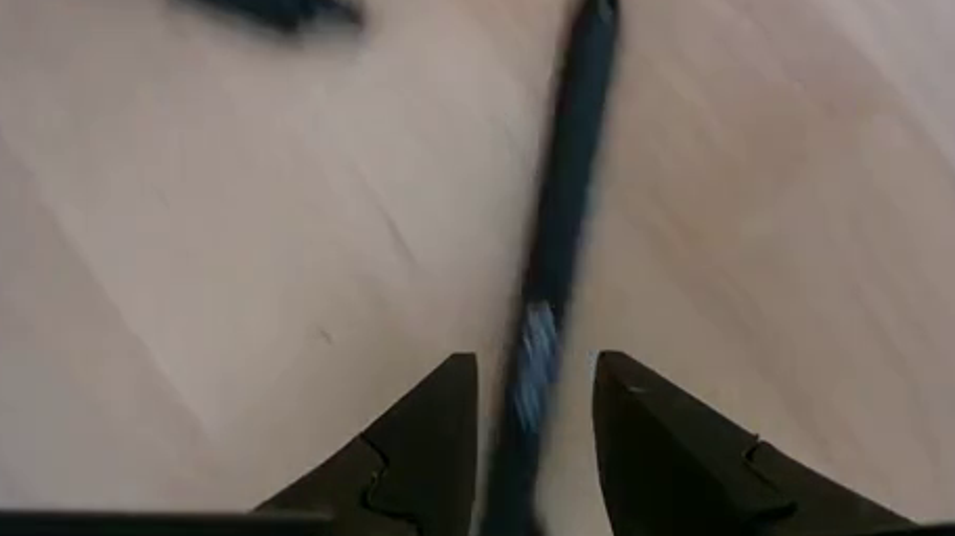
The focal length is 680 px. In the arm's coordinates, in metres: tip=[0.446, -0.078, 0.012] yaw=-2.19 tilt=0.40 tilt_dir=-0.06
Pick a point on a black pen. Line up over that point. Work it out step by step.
Black pen: pixel (549, 258)
Where the gripper would land: (546, 374)
Offset right in the picture ≈ 0.001 m
Offset up in the picture ≈ 0.021 m
Picture right, in the arm's axes = (cos(yaw), sin(yaw)) = (cos(-2.19), sin(-2.19)) = (-0.580, -0.814)
Picture up, in the arm's axes = (-sin(yaw), cos(yaw)) = (0.814, -0.580)
Move = offset right * picture right + offset up * picture up = 0.001 * (-0.580, -0.814) + 0.021 * (0.814, -0.580) = (0.017, -0.013) m
New position = tip + move = (0.446, -0.078) + (0.017, -0.013) = (0.463, -0.091) m
Length of the move = sqrt(0.017^2 + (-0.013)^2) = 0.021 m
Lined up before the move (within 0.02 m)? 0.021 >= 0.02, so no
